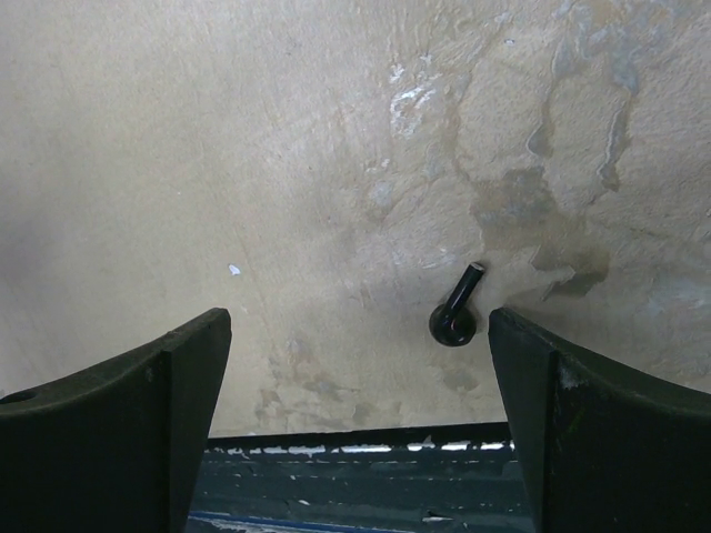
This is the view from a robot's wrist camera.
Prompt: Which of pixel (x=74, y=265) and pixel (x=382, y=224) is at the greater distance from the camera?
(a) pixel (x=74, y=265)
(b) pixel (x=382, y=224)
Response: a

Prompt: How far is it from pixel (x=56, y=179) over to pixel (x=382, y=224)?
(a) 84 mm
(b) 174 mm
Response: b

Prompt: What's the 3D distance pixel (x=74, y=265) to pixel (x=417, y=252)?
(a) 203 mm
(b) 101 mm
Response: a

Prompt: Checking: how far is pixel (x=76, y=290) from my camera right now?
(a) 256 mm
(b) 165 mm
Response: a

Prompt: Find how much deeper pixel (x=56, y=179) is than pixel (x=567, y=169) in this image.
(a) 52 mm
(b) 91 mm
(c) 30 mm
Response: b

